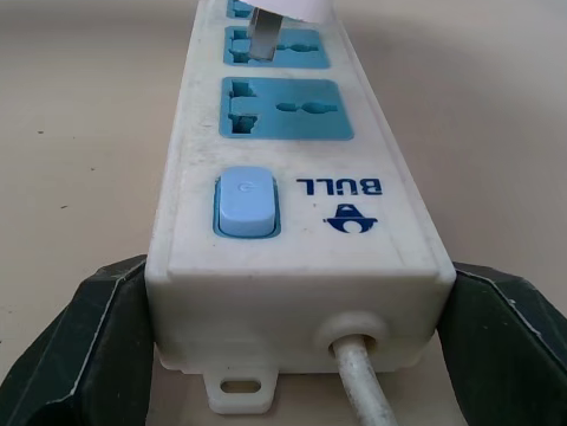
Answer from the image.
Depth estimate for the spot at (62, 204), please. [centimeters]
It's 12.9 centimeters away.
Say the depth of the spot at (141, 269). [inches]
Roughly 3.2 inches.
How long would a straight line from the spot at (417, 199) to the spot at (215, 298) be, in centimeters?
They're about 4.4 centimeters apart.
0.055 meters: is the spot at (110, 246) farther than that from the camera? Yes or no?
yes
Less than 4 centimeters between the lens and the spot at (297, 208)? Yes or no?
no
